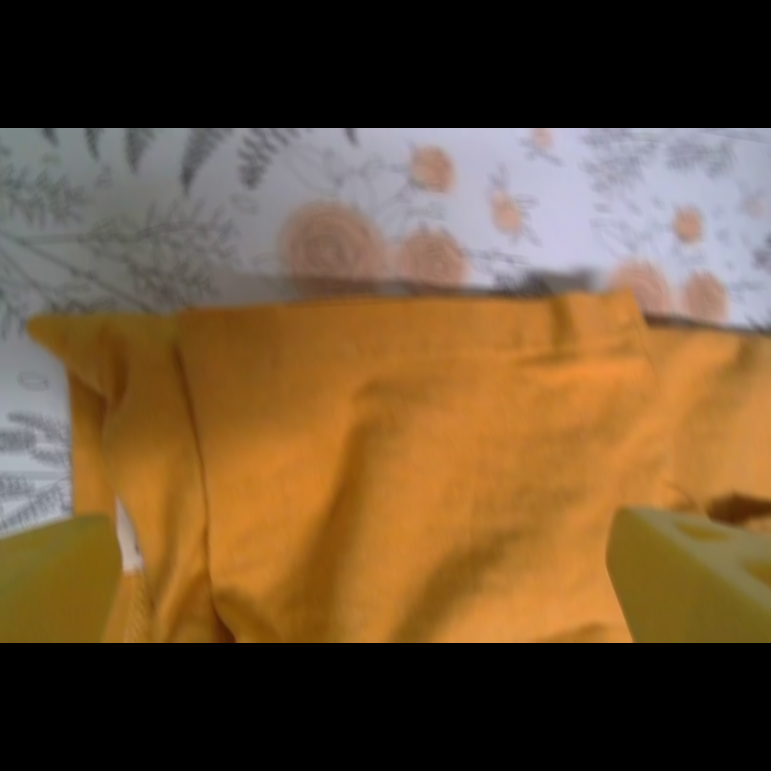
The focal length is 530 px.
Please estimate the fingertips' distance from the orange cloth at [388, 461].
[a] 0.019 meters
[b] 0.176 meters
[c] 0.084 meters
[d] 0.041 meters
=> [c] 0.084 meters
